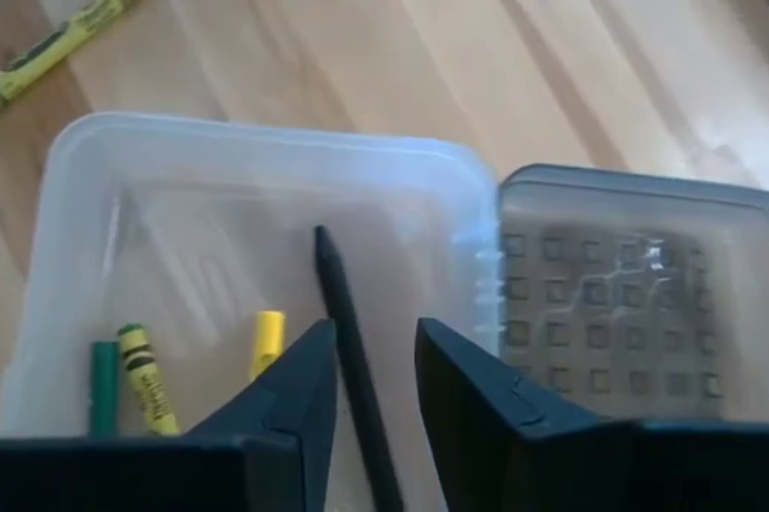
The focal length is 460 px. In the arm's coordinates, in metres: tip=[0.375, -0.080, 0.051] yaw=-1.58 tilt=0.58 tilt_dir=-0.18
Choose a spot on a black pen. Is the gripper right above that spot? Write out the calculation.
Black pen: pixel (338, 307)
Spot straight below the gripper: (341, 342)
Offset right in the image ≈ -0.001 m
Offset up in the image ≈ 0.012 m
Image right, in the arm's axes = (cos(yaw), sin(yaw)) = (cos(-1.58), sin(-1.58)) = (-0.009, -1.000)
Image up, in the arm's axes = (-sin(yaw), cos(yaw)) = (1.000, -0.009)
Move = offset right * image right + offset up * image up = -0.001 * (-0.009, -1.000) + 0.012 * (1.000, -0.009) = (0.012, 0.001) m
Goal = tip + move = (0.375, -0.080) + (0.012, 0.001) = (0.387, -0.079) m
Distance to move = sqrt(0.012^2 + 0.001^2) = 0.012 m
Lined up (within 0.02 m)? 0.012 < 0.02, so yes
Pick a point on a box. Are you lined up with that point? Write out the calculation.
Box: pixel (67, 270)
Spot straight below the gripper: (341, 342)
Offset right in the image ≈ -0.092 m
Offset up in the image ≈ 0.022 m
Image right, in the arm's axes = (cos(yaw), sin(yaw)) = (cos(-1.58), sin(-1.58)) = (-0.009, -1.000)
Image up, in the arm's axes = (-sin(yaw), cos(yaw)) = (1.000, -0.009)
Move = offset right * image right + offset up * image up = -0.092 * (-0.009, -1.000) + 0.022 * (1.000, -0.009) = (0.023, 0.092) m
Goal = tip + move = (0.375, -0.080) + (0.023, 0.092) = (0.398, 0.012) m
Distance to move = sqrt(0.023^2 + 0.092^2) = 0.095 m
Lined up (within 0.02 m)? 0.095 >= 0.02, so no
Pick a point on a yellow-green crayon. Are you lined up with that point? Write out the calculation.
Yellow-green crayon: pixel (145, 377)
Spot straight below the gripper: (341, 342)
Offset right in the image ≈ -0.064 m
Offset up in the image ≈ -0.012 m
Image right, in the arm's axes = (cos(yaw), sin(yaw)) = (cos(-1.58), sin(-1.58)) = (-0.009, -1.000)
Image up, in the arm's axes = (-sin(yaw), cos(yaw)) = (1.000, -0.009)
Move = offset right * image right + offset up * image up = -0.064 * (-0.009, -1.000) + (-0.012) * (1.000, -0.009) = (-0.011, 0.064) m
Goal = tip + move = (0.375, -0.080) + (-0.011, 0.064) = (0.364, -0.016) m
Distance to move = sqrt((-0.011)^2 + 0.064^2) = 0.065 m
Lined up (within 0.02 m)? 0.065 >= 0.02, so no
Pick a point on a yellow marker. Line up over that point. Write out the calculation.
Yellow marker: pixel (269, 339)
Spot straight below the gripper: (341, 342)
Offset right in the image ≈ -0.025 m
Offset up in the image ≈ 0.001 m
Image right, in the arm's axes = (cos(yaw), sin(yaw)) = (cos(-1.58), sin(-1.58)) = (-0.009, -1.000)
Image up, in the arm's axes = (-sin(yaw), cos(yaw)) = (1.000, -0.009)
Move = offset right * image right + offset up * image up = -0.025 * (-0.009, -1.000) + 0.001 * (1.000, -0.009) = (0.001, 0.025) m
Goal = tip + move = (0.375, -0.080) + (0.001, 0.025) = (0.376, -0.055) m
Distance to move = sqrt(0.001^2 + 0.025^2) = 0.025 m
Lined up to begin with (within 0.02 m)? 0.025 >= 0.02, so no
